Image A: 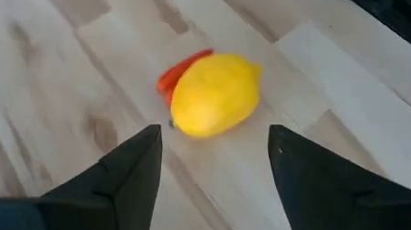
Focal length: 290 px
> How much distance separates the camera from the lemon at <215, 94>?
About 184 millimeters
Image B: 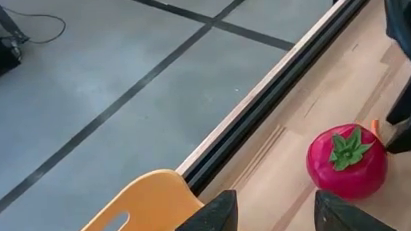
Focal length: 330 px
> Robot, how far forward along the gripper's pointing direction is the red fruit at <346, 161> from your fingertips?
About 147 millimeters
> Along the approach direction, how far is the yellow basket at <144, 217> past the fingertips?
About 145 millimeters
